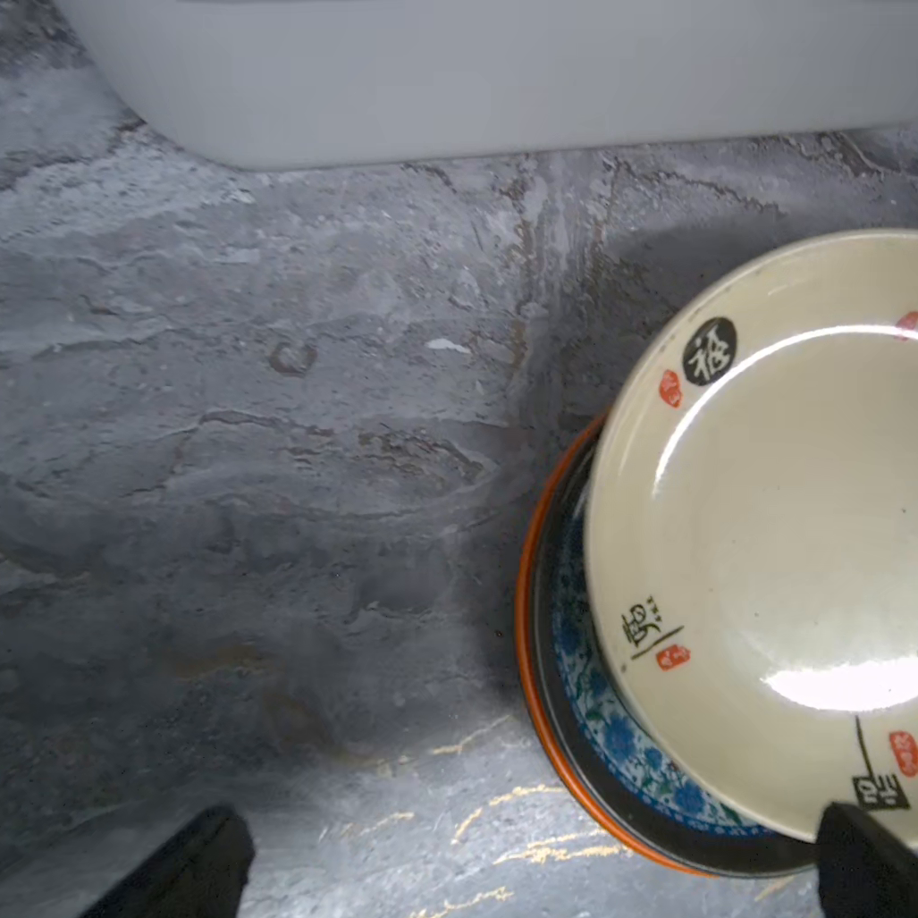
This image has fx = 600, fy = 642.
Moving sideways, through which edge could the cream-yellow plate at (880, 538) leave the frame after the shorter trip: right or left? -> right
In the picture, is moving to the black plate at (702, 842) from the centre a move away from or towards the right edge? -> towards
